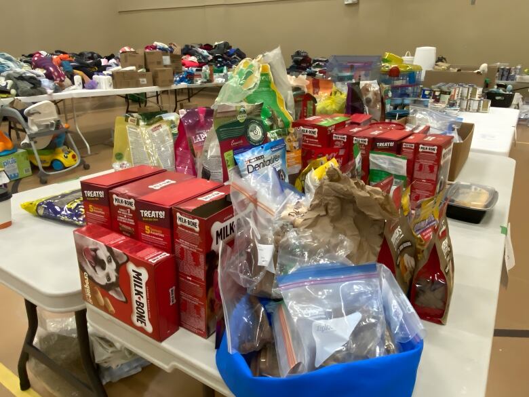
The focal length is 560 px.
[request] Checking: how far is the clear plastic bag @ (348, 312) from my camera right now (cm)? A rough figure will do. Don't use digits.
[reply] ninety-one centimetres
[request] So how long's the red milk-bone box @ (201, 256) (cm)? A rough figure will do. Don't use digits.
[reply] twenty-five centimetres
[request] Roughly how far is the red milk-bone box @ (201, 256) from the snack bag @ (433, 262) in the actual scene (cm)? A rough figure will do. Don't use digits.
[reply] forty-four centimetres
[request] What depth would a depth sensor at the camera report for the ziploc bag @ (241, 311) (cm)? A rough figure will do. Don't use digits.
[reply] ninety-nine centimetres
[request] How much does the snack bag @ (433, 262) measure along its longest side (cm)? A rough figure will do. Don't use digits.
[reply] twenty-four centimetres
